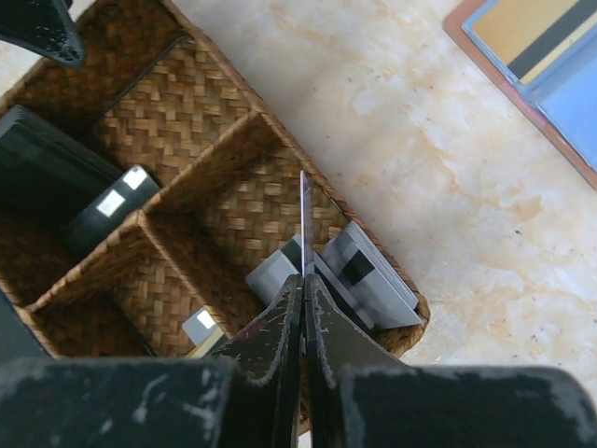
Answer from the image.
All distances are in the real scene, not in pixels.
Find the distance between pixel [193, 232] and pixel [309, 35]. Roughly is fine. 17 centimetres
Can you tell me which is farther away, pixel [404, 21] or pixel [394, 293]? Pixel [404, 21]
What's the depth to pixel [285, 231]? Roughly is fine. 30 centimetres
Depth of pixel [149, 45] from the viewer? Roughly is fine. 29 centimetres
How far back from the lens is pixel [226, 46]? Roughly is fine. 30 centimetres
Between pixel [404, 21] and pixel [226, 46], how far is it? Roughly is fine. 13 centimetres
